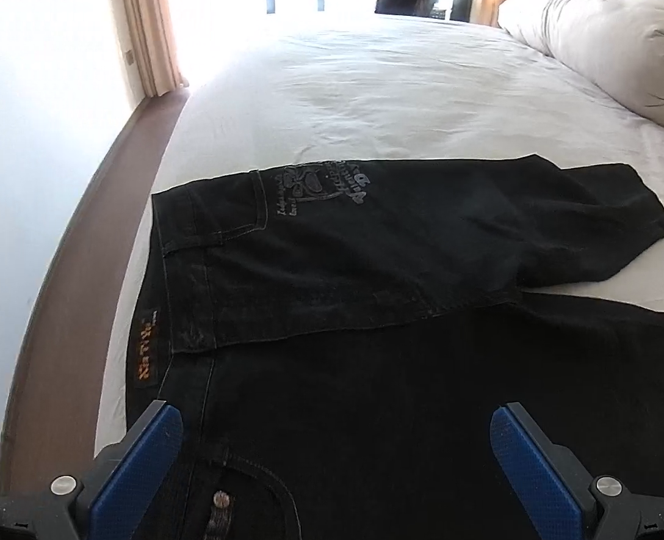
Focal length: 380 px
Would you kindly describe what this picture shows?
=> A pair of black pants lies partly folded on a bed with a white sheet, with two blue gripper fingers reaching in from the bottom of the view.
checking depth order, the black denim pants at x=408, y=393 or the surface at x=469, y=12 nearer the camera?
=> black denim pants at x=408, y=393
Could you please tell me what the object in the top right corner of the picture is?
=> A white pillow
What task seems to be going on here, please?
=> Folding clothing
